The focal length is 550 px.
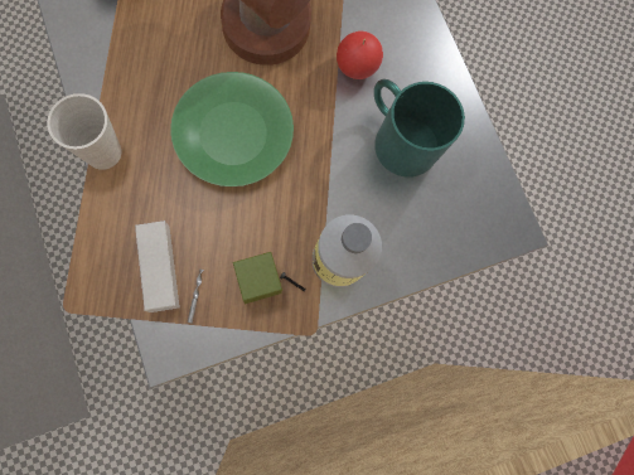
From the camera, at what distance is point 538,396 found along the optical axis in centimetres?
76.8

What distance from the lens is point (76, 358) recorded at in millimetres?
1390

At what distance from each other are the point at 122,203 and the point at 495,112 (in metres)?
1.25

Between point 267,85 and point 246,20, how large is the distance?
87 mm

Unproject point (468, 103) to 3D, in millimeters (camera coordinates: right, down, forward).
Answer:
(210, -186, 775)

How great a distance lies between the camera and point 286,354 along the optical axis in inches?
56.75

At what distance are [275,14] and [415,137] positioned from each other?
24.9 cm

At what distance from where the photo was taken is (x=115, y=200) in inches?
27.65

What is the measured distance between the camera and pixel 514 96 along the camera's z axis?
1.65 m

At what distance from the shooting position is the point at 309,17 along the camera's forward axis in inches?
29.23

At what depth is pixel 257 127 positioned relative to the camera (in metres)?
0.74

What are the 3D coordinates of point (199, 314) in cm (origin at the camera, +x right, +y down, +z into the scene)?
(-14.7, 9.6, 68.4)

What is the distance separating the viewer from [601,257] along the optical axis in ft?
5.16

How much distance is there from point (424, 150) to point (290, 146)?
174 millimetres

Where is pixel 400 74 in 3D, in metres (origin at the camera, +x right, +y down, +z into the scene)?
(0.116, -0.228, 0.775)

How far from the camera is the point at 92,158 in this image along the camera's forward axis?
2.133 ft

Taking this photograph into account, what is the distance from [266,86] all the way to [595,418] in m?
0.55

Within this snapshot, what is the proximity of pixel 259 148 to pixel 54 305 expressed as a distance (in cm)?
92.3
